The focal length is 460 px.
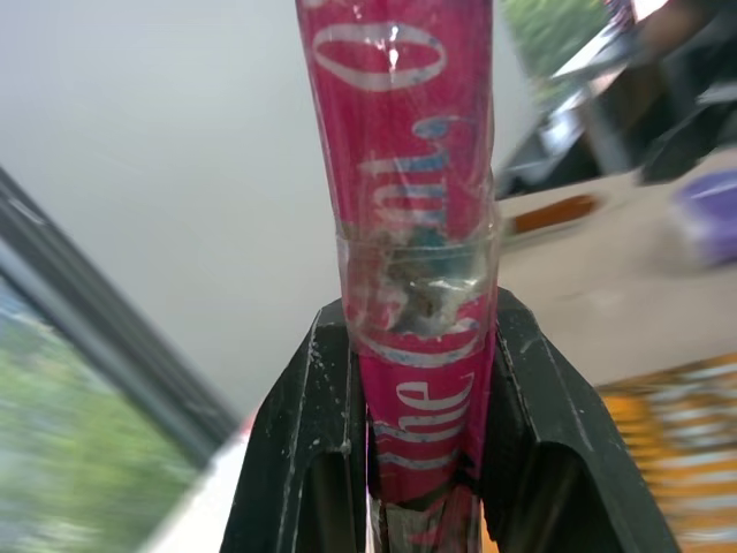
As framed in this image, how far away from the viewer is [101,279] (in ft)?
1.86

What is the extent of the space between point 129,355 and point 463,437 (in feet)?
2.04

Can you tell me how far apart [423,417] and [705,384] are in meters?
0.33

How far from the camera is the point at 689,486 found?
0.842ft

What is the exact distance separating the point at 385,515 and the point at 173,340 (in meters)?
0.60

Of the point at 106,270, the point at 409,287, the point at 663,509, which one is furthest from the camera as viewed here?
the point at 106,270

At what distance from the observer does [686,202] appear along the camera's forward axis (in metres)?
0.45

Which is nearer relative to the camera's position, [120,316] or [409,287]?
[409,287]

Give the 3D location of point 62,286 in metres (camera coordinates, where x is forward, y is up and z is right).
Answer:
(0.544, -0.009, -0.371)

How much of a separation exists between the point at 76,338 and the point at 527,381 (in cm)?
63.5

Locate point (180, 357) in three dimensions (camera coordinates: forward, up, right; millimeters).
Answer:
(616, -108, -257)

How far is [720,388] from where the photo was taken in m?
0.29

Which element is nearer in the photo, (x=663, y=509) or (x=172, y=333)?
(x=663, y=509)

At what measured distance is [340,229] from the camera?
0.06m

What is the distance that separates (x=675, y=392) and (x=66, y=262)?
63.3 cm

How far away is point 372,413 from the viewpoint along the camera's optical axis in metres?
0.06

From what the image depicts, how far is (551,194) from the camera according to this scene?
2.305 ft

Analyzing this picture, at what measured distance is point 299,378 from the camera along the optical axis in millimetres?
61

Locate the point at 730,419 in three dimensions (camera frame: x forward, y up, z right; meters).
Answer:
(0.276, -0.087, 0.224)

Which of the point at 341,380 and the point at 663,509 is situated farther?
the point at 663,509

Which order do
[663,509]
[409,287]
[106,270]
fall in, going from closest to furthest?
[409,287], [663,509], [106,270]

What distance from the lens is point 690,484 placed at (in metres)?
0.26

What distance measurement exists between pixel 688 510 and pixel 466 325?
0.28 meters
